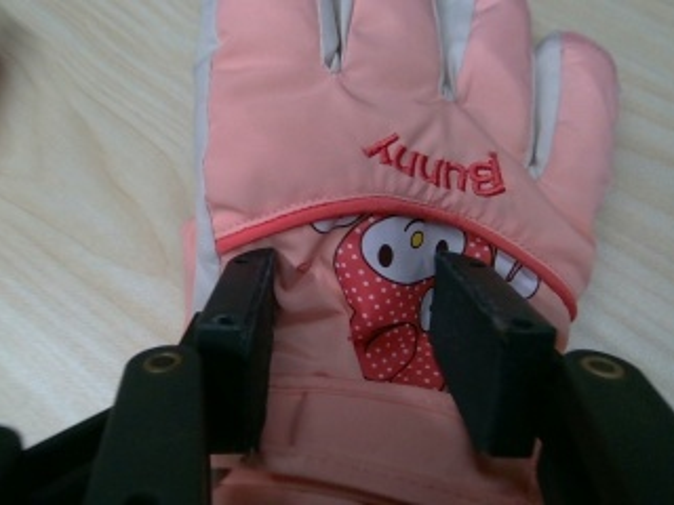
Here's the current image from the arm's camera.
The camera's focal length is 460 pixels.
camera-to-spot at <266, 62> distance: 0.105 meters.
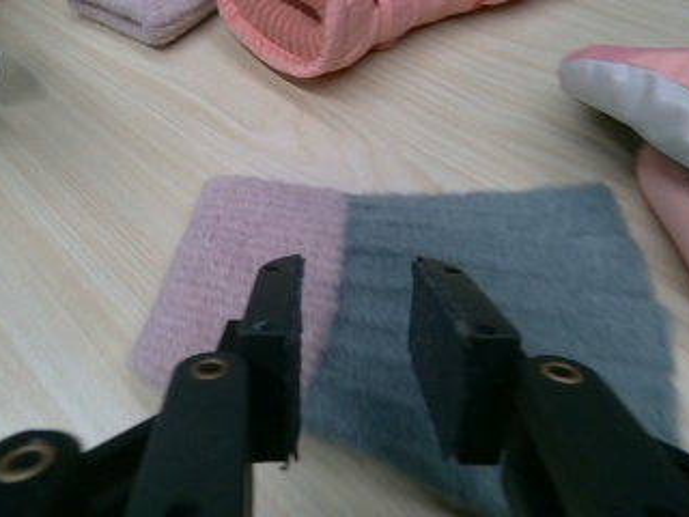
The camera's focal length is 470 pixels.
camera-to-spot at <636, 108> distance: 0.152 meters.
